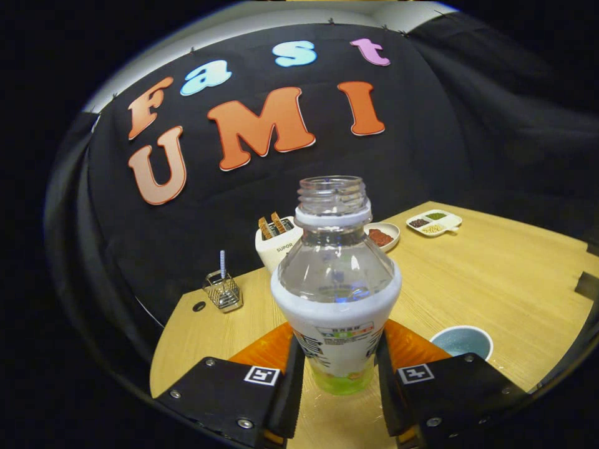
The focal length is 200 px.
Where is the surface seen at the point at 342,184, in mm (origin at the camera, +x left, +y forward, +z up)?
(-16, 77, 18)

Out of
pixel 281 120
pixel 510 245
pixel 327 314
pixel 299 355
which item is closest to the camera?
pixel 327 314

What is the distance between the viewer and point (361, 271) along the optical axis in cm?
7.8

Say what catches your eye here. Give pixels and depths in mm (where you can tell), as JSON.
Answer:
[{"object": "white toaster", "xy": [277, 240], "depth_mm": 406}, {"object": "small wire basket", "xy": [223, 290]}, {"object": "cup", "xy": [462, 342]}, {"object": "bottle", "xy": [336, 287], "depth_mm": 76}, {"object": "small dish", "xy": [383, 236], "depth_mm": 539}, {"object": "divided tray", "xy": [434, 222], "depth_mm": 512}]

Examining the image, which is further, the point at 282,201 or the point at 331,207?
the point at 282,201

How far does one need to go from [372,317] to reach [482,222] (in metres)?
0.60

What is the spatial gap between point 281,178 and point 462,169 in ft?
2.83

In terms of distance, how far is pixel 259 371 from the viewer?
70 mm

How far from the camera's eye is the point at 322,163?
0.67 metres

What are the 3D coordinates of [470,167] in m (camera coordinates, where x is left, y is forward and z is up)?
(-0.865, 0.747, 0.365)

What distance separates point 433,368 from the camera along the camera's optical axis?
5.2 centimetres

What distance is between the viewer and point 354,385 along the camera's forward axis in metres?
0.11

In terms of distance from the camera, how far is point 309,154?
25.72 inches

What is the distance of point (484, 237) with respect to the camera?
35.4 centimetres

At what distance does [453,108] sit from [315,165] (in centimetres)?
85.3

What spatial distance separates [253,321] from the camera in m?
0.38

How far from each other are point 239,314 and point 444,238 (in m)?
0.56

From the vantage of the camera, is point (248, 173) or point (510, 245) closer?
point (510, 245)
